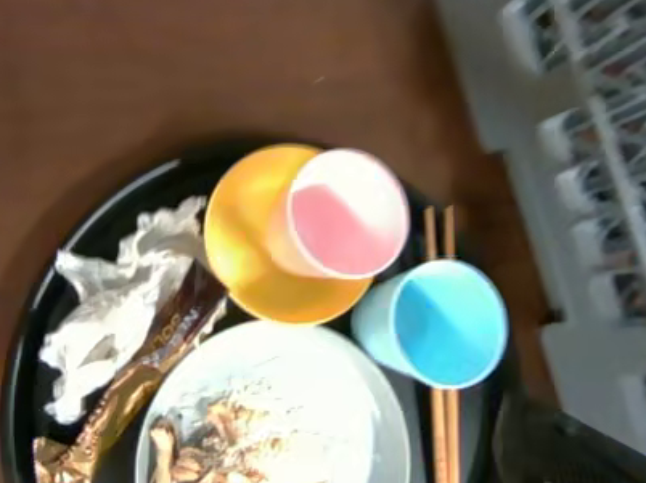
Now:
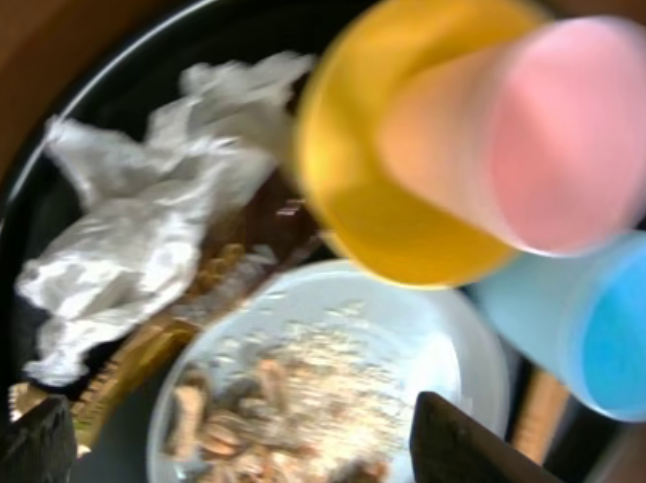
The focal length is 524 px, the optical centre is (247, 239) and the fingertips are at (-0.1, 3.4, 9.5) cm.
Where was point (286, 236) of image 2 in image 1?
[203, 302]
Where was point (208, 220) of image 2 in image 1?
[157, 302]
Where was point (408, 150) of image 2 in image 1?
[277, 243]
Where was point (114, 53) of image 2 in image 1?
[94, 211]
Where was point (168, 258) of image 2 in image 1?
[133, 323]
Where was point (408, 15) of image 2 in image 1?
[260, 168]
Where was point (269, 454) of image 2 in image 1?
[226, 479]
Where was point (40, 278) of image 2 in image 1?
[53, 346]
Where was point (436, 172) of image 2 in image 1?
[289, 249]
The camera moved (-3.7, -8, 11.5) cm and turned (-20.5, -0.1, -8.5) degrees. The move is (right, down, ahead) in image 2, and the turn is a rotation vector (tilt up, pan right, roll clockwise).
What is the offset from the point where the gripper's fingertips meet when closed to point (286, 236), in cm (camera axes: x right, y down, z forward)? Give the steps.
In image 1: (203, 302)
Lens distortion: small
Corrected for the turn = (203, 302) rotated by (20.5, 0.1, 8.5) degrees = (208, 105)
Shift in y = 105 - 236 = -131 px
Pixels from centre = 105 - 239 = -134 px
Depth = (focal length × move down - pixels from centre × move ahead) / shift = (524 × (-8) - (-134) × 11.5) / (-131) = (-4192 - (-1541)) / (-131) = -2651 / (-131) = 20.2 cm
Right of the camera = (x - centre x) × depth / focal length = (286 - 247) × 20.2 / 524 = 1.5 cm
Down from the camera = (y - centre y) × depth / focal length = (236 - 239) × 20.2 / 524 = -0.1 cm
Offset = (right, down, depth) - fingertips = (1.5, -0.1, 20.2) - (-0.1, 3.4, 9.5) = (1.6, -3.5, 10.7) cm
Between the fingers? no
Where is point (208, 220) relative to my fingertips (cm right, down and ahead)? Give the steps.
In image 1: (157, 302)
Lens distortion: small
Corrected for the turn = (157, 302) rotated by (20.5, 0.1, 8.5) degrees = (161, 98)
Shift in y = 98 - 220 = -122 px
Pixels from centre = 98 - 239 = -141 px
Depth = (focal length × move down - pixels from centre × move ahead) / shift = (524 × (-8) - (-141) × 11.5) / (-122) = (-4192 - (-1621.5)) / (-122) = -2570.5 / (-122) = 21.1 cm
Right of the camera = (x - centre x) × depth / focal length = (208 - 247) × 21.1 / 524 = -1.6 cm
Down from the camera = (y - centre y) × depth / focal length = (220 - 239) × 21.1 / 524 = -0.8 cm
Offset = (right, down, depth) - fingertips = (-1.6, -0.8, 21.1) - (-0.1, 3.4, 9.5) = (-1.5, -4.2, 11.6) cm
Between the fingers? no
